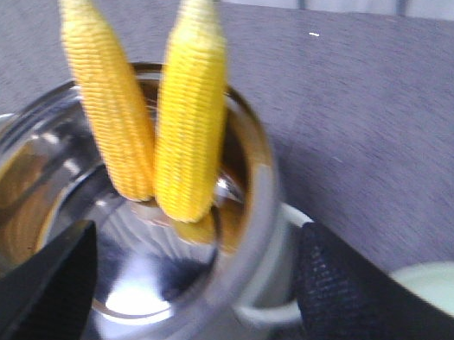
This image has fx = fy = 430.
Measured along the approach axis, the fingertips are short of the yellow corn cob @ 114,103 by 204 millimeters.
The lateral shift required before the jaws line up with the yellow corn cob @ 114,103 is 62 millimeters left.
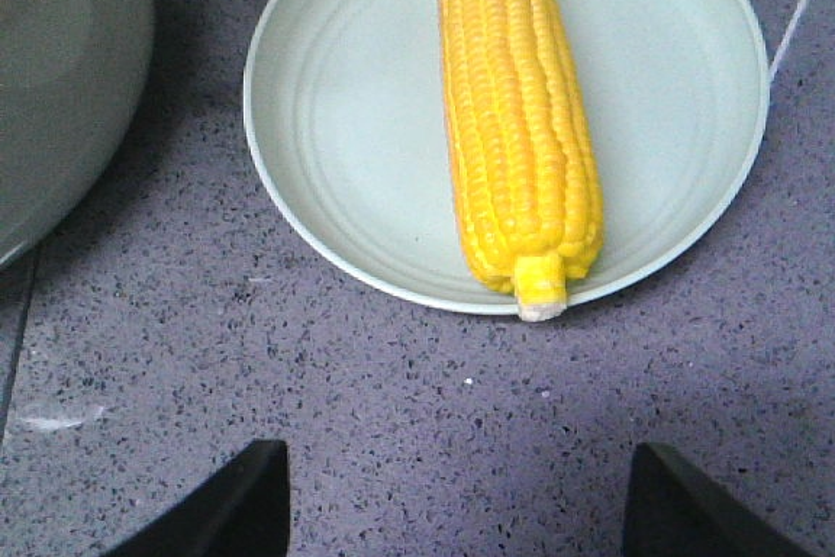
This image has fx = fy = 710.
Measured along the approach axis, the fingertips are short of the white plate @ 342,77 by 208 millimeters.
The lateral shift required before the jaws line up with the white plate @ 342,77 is 48 millimeters left.
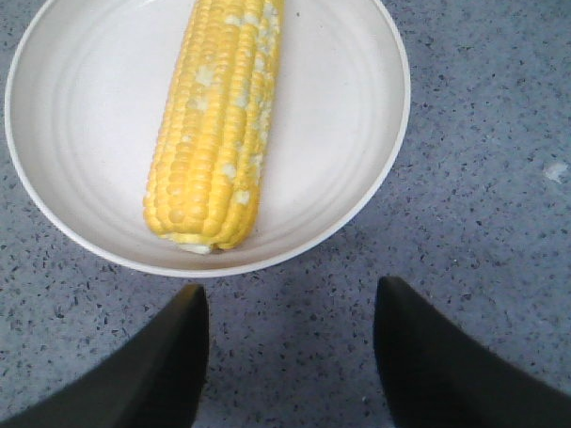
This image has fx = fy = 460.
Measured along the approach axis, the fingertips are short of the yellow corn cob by 65 millimeters.
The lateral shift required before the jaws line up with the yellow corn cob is 33 millimeters left.
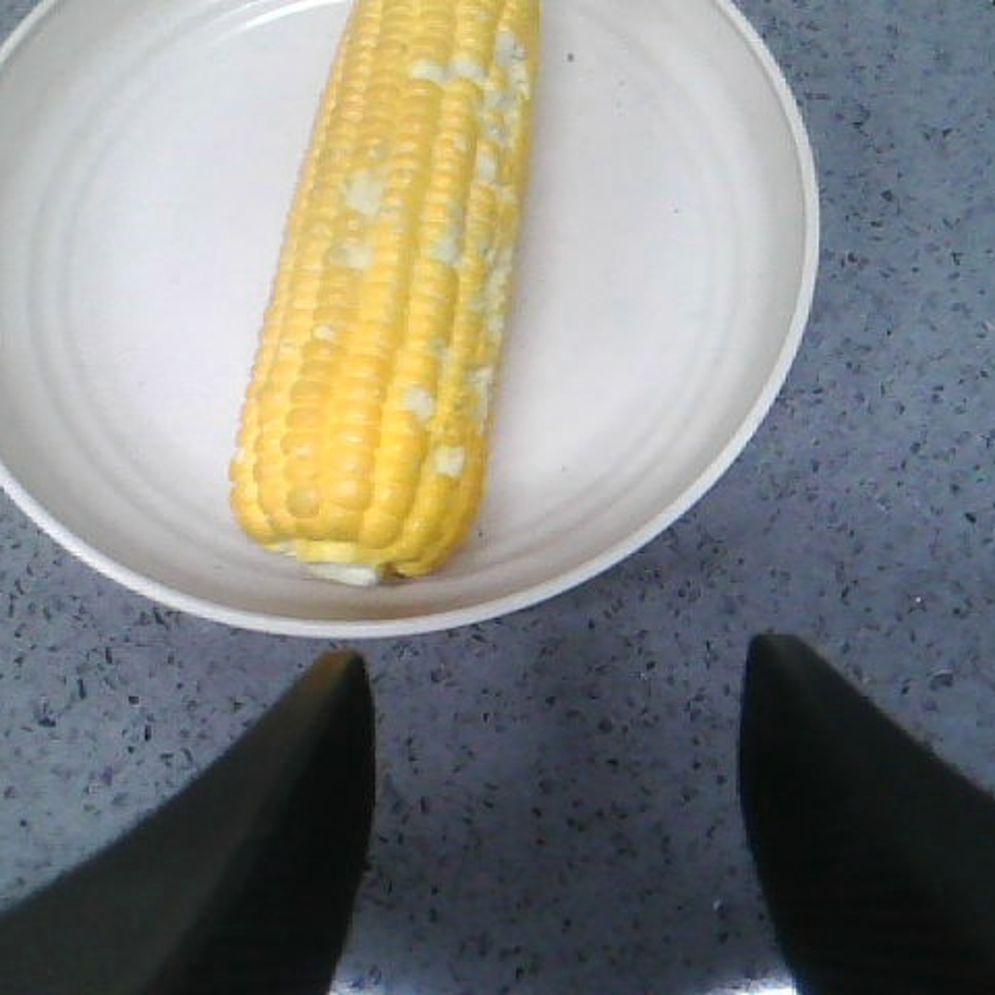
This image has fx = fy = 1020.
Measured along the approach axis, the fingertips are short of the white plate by 154 millimeters.
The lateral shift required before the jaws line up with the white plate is 103 millimeters left.
